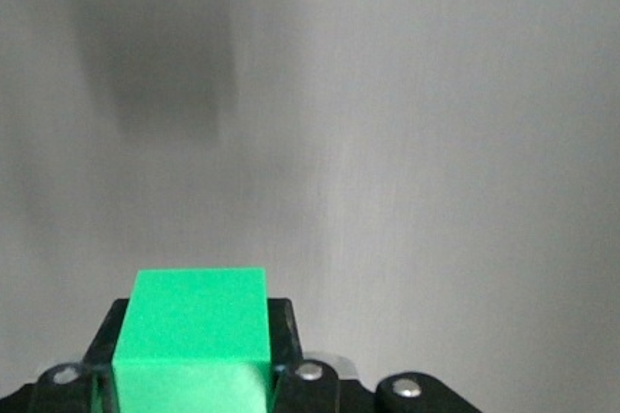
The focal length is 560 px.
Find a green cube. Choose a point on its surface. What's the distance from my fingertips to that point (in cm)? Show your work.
Where the fingertips would meet: pixel (203, 355), depth ≈ 16.4 cm
Green cube: pixel (191, 361), depth ≈ 11.8 cm
Forward = object depth − fingertip depth = 11.8 − 16.4 = -4.6 cm
Right of the fingertips ≈ 0.0 cm
Down from the fingertips ≈ -1.6 cm
Total distance = √(forward² + right² + down²) = √((-4.6)² + 0.0² + (-1.6)²) = 4.9 cm
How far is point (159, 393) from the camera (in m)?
0.120
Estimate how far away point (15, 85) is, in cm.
20.0
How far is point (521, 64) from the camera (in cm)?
19.1
